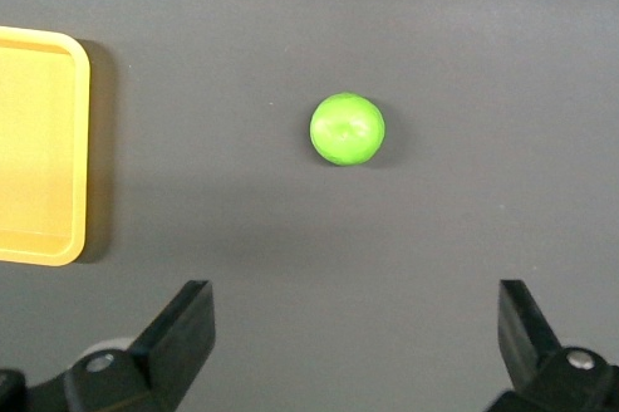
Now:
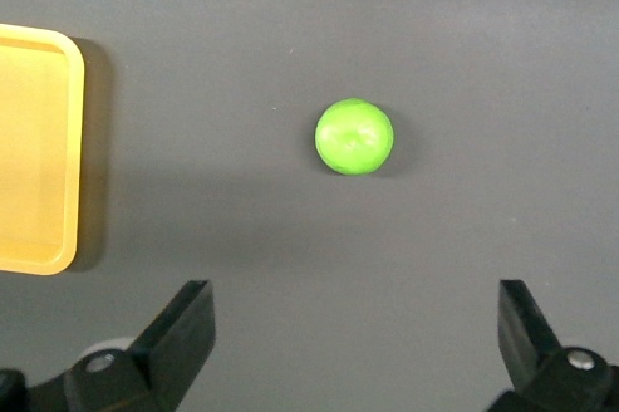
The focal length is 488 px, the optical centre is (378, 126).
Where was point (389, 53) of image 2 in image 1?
[380, 49]
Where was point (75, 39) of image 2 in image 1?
[81, 41]
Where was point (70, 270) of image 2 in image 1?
[79, 262]
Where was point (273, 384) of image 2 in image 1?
[274, 369]
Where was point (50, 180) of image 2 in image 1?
[58, 176]
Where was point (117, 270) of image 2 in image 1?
[123, 261]
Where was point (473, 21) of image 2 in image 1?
[460, 17]
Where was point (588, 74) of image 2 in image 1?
[570, 66]
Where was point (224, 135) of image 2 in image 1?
[223, 129]
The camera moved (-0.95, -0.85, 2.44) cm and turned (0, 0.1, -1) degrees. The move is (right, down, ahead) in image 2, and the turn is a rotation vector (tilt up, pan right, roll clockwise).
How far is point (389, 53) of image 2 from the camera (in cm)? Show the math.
Same point in image 1: (380, 49)
Lens distortion: small
Corrected for the turn = (380, 49) rotated by (0, -0.1, 1) degrees = (380, 49)
Disparity in x = 380 - 389 = -9 px, too small to triangulate
Depth by eye ≈ 51.7 cm
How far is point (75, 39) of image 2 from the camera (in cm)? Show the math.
Same point in image 1: (81, 41)
Lens distortion: small
Corrected for the turn = (81, 41) rotated by (0, -0.1, 1) degrees = (81, 36)
Disparity in x = 81 - 75 = 6 px, too small to triangulate
Depth by eye ≈ 51.8 cm
